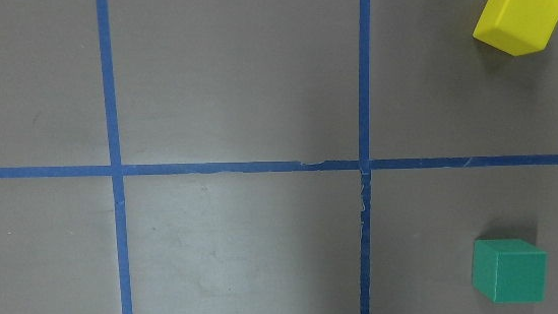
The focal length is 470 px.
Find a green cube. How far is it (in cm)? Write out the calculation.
Pixel: (509, 270)
Edge pixels: (472, 270), (546, 270)
Span in the image = 546 - 472 = 74 px
Physical span: about 6.8 cm
Distance from the camera = focal length * physical span / span in the image = 470 * 6.8 / 74 = 43.2 cm
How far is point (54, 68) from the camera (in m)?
0.436
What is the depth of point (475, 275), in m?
0.482
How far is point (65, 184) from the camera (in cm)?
45.4
